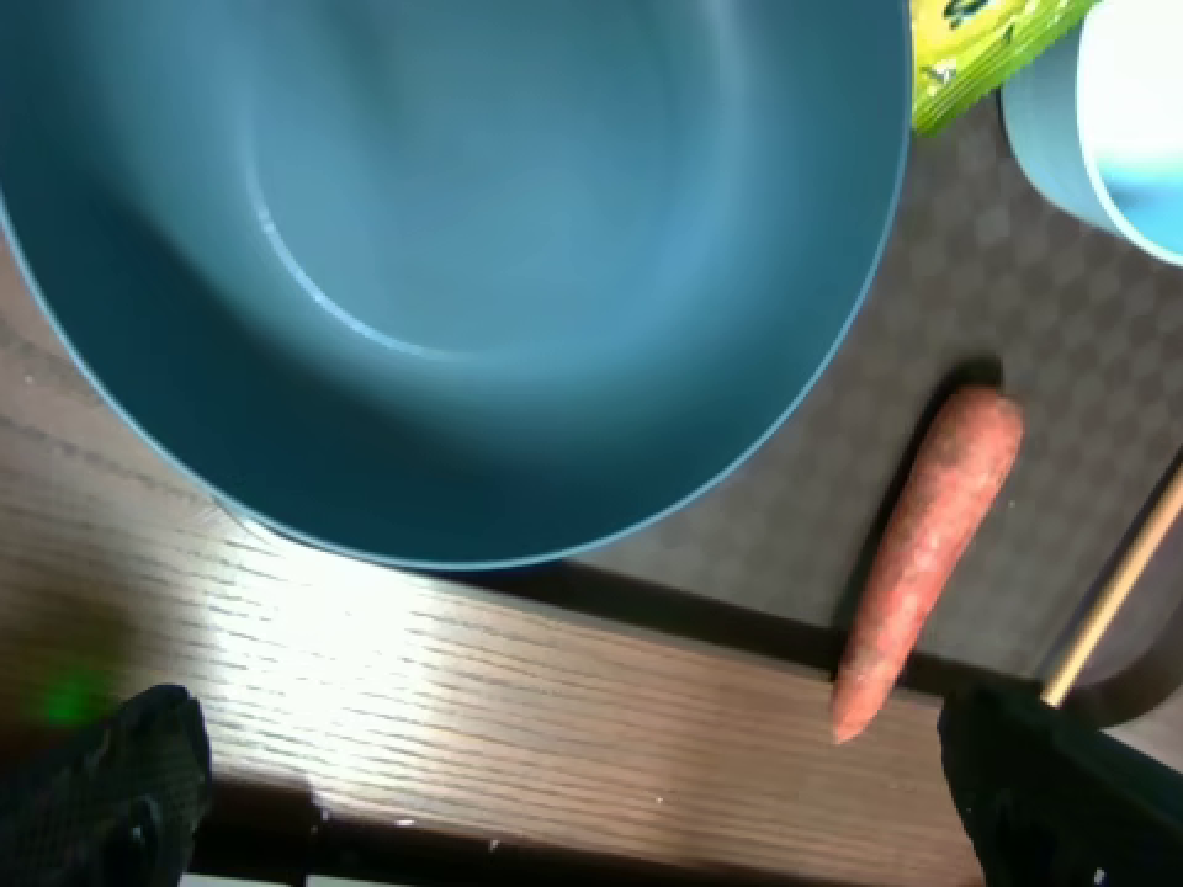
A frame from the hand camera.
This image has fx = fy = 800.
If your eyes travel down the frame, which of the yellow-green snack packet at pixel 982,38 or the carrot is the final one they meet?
The carrot.
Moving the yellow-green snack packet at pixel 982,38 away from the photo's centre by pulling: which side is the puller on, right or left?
Right.
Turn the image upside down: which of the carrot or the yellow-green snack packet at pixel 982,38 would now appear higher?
The carrot.
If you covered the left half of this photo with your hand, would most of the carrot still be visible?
Yes.
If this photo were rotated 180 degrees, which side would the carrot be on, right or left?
Left.
